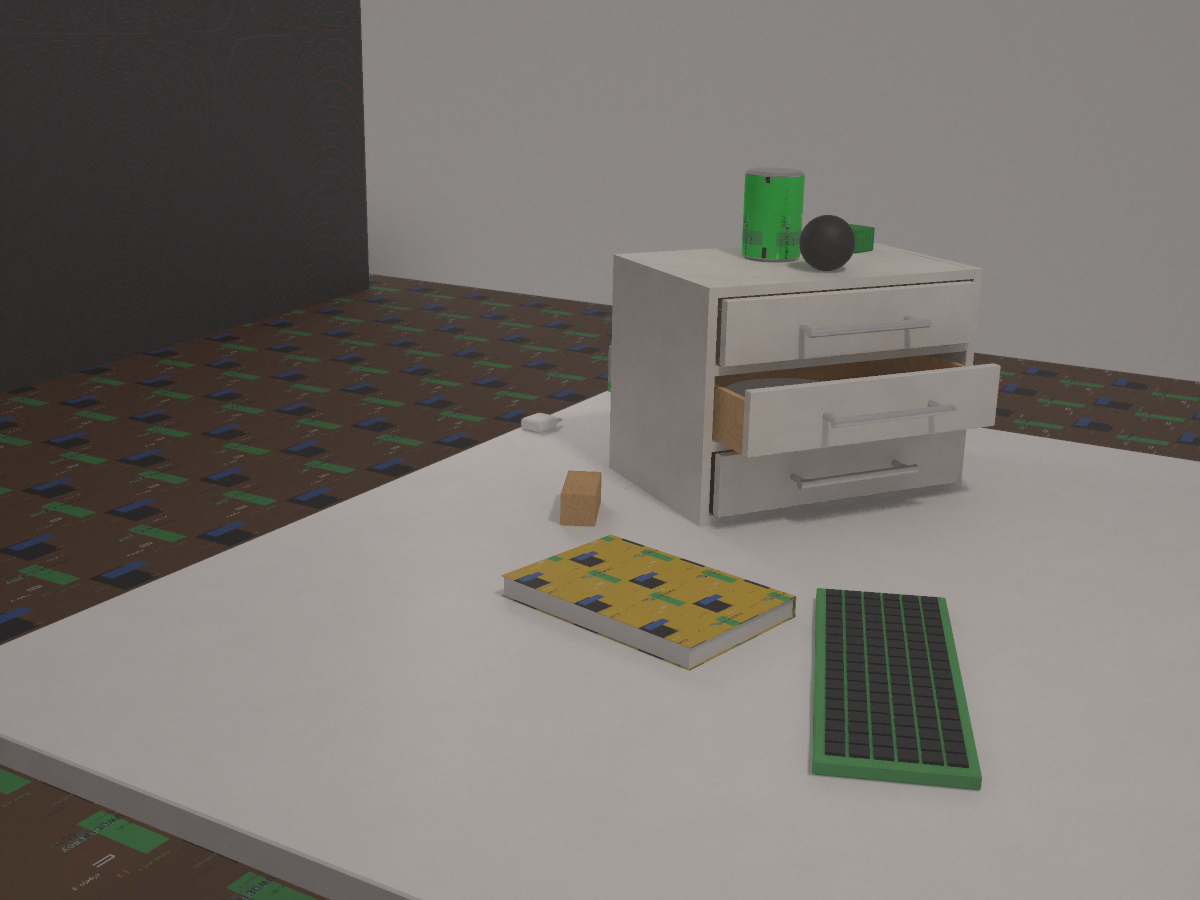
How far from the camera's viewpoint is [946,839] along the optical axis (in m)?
1.019

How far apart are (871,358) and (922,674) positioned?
0.543 meters

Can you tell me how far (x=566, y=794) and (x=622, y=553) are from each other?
1.487ft

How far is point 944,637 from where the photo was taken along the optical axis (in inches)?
51.83

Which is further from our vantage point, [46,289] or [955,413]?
[46,289]

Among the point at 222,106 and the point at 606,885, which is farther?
the point at 222,106

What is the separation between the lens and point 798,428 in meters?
1.579

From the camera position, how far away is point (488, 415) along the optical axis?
4979 millimetres

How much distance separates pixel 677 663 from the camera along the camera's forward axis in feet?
4.225

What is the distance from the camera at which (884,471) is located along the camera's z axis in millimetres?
1681

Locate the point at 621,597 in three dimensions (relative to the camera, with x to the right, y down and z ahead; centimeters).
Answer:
(2.1, 14.6, 137.9)

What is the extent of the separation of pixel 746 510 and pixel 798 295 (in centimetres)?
26.0

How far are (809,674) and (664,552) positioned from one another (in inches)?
10.70

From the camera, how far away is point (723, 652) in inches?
51.72

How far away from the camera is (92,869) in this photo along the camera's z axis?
229.9 centimetres

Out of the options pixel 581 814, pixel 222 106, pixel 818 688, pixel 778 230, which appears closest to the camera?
pixel 581 814

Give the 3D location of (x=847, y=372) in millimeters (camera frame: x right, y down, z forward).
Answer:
(337, -105, 1898)
